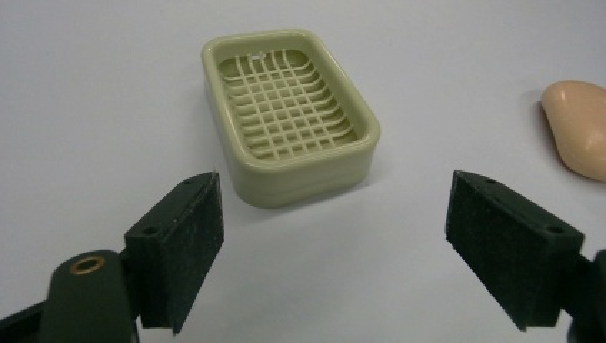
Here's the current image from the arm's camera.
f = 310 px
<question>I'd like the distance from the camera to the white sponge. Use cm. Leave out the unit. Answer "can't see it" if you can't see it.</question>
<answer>can't see it</answer>
